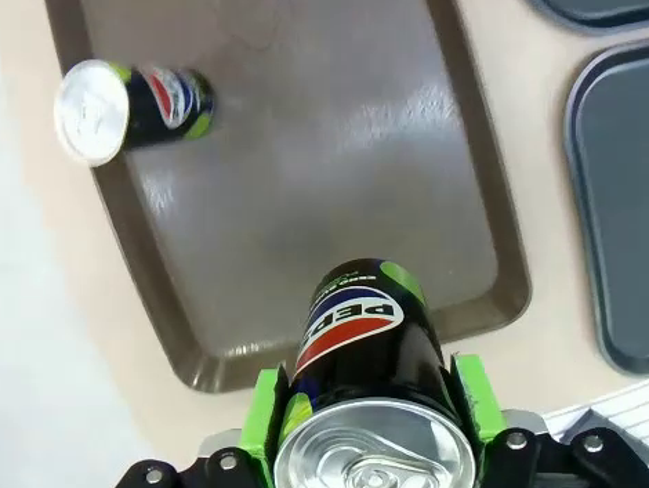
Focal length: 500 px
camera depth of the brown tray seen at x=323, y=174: 35.2 cm
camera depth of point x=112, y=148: 24.4 cm
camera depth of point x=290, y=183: 35.7 cm
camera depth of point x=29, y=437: 50.4 cm
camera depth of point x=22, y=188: 39.6 cm
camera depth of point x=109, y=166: 36.4 cm
